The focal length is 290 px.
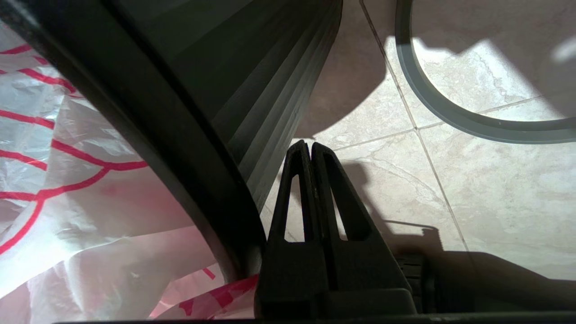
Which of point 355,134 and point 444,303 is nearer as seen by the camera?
point 355,134

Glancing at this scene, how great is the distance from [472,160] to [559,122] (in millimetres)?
87

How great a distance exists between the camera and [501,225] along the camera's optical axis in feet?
1.306

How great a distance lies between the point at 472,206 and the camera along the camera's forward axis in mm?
394

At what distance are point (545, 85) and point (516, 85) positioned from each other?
0.022m

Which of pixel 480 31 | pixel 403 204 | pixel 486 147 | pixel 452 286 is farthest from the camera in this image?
pixel 452 286

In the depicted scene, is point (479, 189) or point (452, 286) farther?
point (452, 286)

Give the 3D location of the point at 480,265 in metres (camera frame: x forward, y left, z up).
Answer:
(0.468, -0.309, -0.167)

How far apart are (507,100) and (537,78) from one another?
29 millimetres

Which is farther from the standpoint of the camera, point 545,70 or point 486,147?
point 486,147

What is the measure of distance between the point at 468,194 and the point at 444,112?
14.3cm

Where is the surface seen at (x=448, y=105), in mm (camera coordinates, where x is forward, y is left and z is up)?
(308, -169, 60)

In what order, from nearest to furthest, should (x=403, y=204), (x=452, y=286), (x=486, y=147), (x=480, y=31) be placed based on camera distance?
(x=480, y=31), (x=486, y=147), (x=403, y=204), (x=452, y=286)

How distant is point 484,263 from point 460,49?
0.360 metres

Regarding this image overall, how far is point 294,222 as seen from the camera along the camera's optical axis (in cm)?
57.6

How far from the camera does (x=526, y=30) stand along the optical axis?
0.247 metres

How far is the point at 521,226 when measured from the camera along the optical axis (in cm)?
38.9

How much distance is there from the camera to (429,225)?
446mm

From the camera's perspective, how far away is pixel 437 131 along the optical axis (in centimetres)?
33.9

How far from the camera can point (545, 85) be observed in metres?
0.269

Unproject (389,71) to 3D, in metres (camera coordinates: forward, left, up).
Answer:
(0.310, -0.107, 0.098)

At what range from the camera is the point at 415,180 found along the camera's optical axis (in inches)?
15.63

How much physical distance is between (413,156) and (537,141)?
0.407 feet
